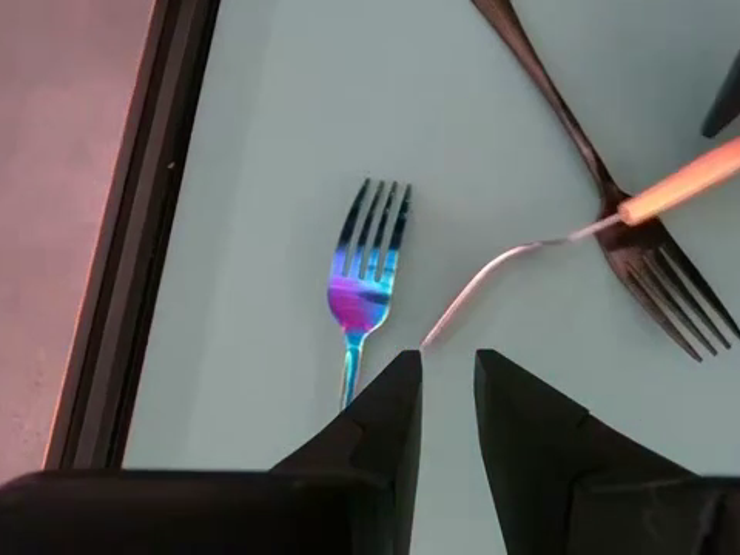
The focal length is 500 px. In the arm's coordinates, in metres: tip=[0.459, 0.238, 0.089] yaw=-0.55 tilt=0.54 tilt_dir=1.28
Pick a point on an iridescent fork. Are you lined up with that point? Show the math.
Iridescent fork: pixel (364, 278)
Spot straight below the gripper: (460, 370)
Gap right in the picture ~ -0.034 m
Gap up in the picture ~ 0.034 m
Picture right, in the arm's axes = (cos(yaw), sin(yaw)) = (cos(-0.55), sin(-0.55)) = (0.853, -0.523)
Picture up, in the arm's axes = (-sin(yaw), cos(yaw)) = (0.523, 0.853)
Move = gap right * picture right + gap up * picture up = -0.034 * (0.853, -0.523) + 0.034 * (0.523, 0.853) = (-0.011, 0.047) m
New position = tip + move = (0.459, 0.238) + (-0.011, 0.047) = (0.448, 0.285) m
Length of the move = sqrt((-0.011)**2 + 0.047**2) = 0.048 m
Lined up (within 0.02 m)? 0.048 >= 0.02, so no
